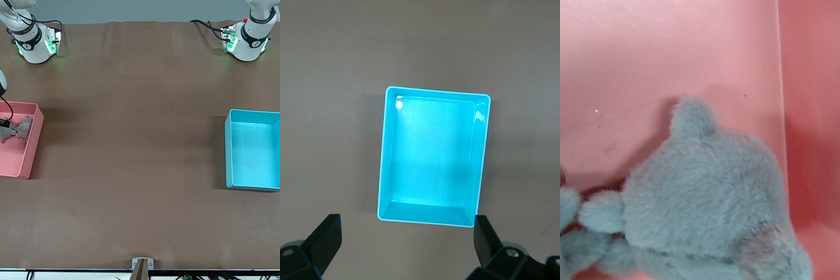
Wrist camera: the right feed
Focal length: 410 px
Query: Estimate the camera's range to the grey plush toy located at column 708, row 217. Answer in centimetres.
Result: The depth is 18.8 cm.
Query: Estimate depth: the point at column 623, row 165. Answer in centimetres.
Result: 24.2 cm from the camera.
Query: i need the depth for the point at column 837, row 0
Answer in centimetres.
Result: 17.5 cm.
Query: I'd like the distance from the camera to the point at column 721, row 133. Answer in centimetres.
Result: 21.2 cm.
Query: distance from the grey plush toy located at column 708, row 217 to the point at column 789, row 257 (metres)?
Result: 0.043 m
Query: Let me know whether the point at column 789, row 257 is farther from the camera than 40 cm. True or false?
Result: false
